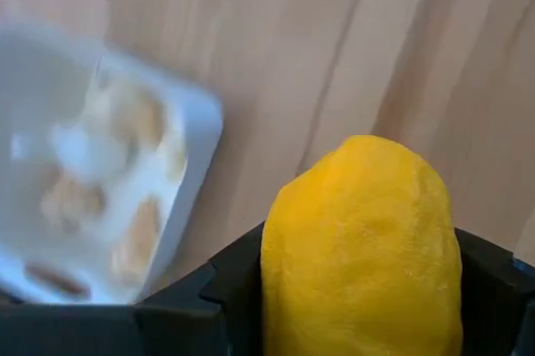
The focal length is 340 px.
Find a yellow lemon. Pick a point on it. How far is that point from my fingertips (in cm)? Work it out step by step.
Where the fingertips would meet: at (345, 235), depth ≈ 11.0 cm
Yellow lemon: at (359, 245), depth ≈ 7.0 cm
Ahead = object depth − fingertip depth = 7.0 − 11.0 = -4.0 cm
Right of the fingertips ≈ -0.1 cm
Down from the fingertips ≈ -0.5 cm
Straight-line distance = √(ahead² + right² + down²) = √((-4.0)² + (-0.1)² + (-0.5)²) = 4.0 cm
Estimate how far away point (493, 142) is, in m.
0.26
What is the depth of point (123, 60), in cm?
28.0
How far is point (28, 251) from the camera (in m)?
0.28
